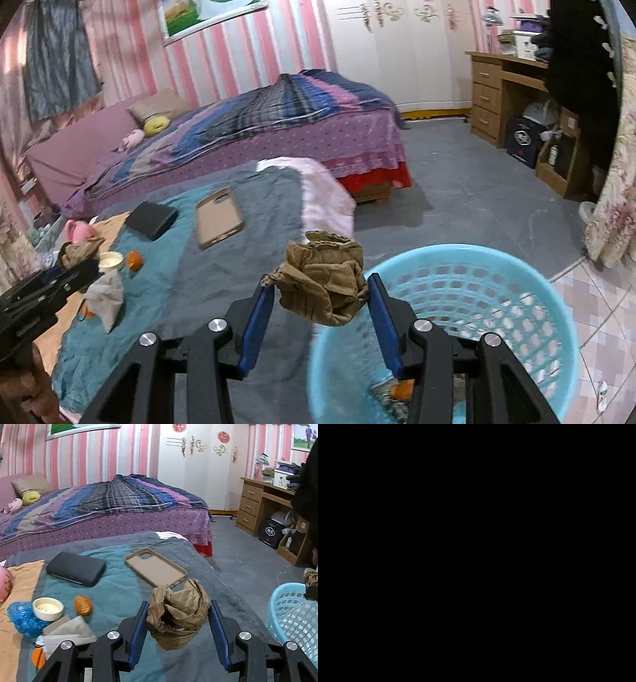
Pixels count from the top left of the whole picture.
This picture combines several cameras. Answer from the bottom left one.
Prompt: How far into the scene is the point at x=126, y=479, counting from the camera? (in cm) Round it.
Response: about 212 cm

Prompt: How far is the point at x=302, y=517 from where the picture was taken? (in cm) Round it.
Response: about 103 cm

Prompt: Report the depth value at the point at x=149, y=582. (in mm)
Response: about 314 mm

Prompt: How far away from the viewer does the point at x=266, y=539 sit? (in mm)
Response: about 1682 mm

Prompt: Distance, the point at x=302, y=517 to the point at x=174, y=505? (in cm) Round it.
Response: about 120 cm

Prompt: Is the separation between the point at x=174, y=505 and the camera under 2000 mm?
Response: yep

